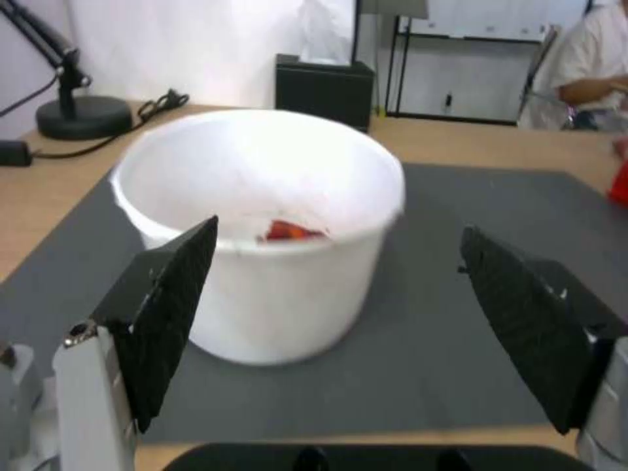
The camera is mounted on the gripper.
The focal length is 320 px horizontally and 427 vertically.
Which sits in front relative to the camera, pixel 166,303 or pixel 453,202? pixel 166,303
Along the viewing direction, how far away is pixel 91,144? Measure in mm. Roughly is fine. 511 mm
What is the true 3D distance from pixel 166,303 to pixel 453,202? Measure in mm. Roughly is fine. 452 mm
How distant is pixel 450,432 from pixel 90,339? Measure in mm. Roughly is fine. 214 mm
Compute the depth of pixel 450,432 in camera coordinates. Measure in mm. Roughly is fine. 211 mm
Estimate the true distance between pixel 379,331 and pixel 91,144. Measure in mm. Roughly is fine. 509 mm
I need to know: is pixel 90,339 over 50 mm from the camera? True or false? true
